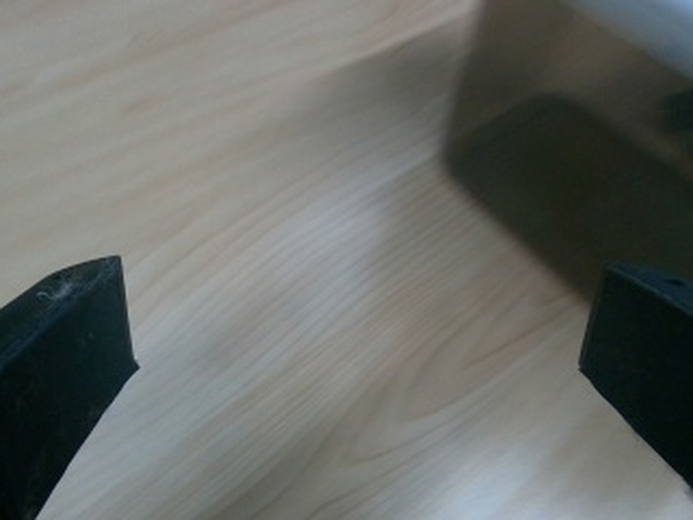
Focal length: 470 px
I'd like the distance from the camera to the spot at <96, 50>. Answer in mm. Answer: Approximately 289 millimeters
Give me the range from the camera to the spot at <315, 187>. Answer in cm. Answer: Approximately 25 centimeters
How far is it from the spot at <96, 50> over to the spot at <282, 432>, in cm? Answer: Approximately 26 centimeters
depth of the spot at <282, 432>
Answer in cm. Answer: Approximately 18 centimeters
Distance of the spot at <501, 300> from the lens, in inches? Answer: Approximately 9 inches
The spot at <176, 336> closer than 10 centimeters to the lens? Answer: No
